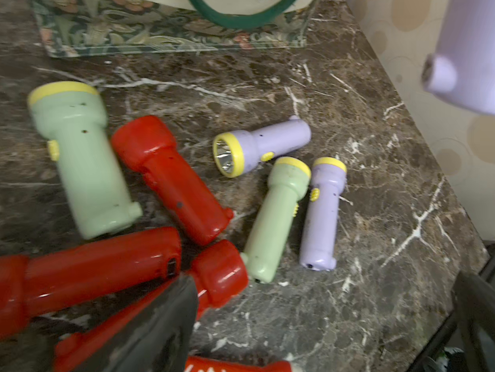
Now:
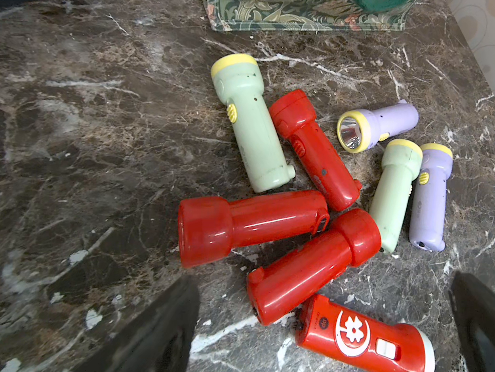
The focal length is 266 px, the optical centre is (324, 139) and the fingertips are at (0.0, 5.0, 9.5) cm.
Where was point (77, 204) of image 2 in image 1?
out of view
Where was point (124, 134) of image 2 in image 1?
out of view
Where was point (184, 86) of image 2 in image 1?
out of view
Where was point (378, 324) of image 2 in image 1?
[242, 370]
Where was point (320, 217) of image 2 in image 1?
[166, 259]
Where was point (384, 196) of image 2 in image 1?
[263, 220]
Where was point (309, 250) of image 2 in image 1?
[144, 304]
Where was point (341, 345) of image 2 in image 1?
out of view
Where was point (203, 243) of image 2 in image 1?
out of view
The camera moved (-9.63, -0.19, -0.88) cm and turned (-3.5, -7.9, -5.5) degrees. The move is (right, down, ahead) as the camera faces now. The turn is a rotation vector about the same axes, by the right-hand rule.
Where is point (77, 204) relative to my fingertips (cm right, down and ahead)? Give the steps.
Match in image 1: out of view, so can't triangulate
Estimated depth: about 19.0 cm
Right of the camera: about -17.7 cm
Down from the camera: about 4.4 cm
From the fingertips = (right, down, depth) - fingertips = (-17.7, 4.4, 19.0) - (0.0, 5.0, 9.5) = (-17.7, -0.6, 9.5) cm
If I closed now, would that point be between the fingertips? no
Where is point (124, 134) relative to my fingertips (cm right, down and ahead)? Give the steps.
Match in image 1: out of view, so can't triangulate
Estimated depth: about 22.0 cm
Right of the camera = (x - centre x) * depth / focal length = (124 - 324) * 22.0 / 266 = -16.5 cm
Down from the camera = (y - centre y) * depth / focal length = (134 - 139) * 22.0 / 266 = -0.4 cm
From the fingertips = (right, down, depth) - fingertips = (-16.5, -0.4, 22.0) - (0.0, 5.0, 9.5) = (-16.5, -5.4, 12.5) cm
If I closed now, would that point be between the fingertips? no
